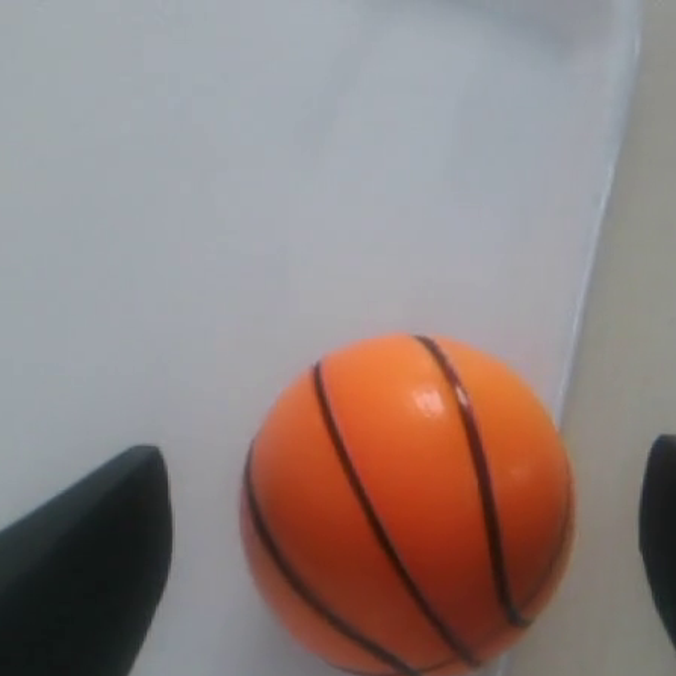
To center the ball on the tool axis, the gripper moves 0.2 centimetres to the left and 1.1 centimetres up.
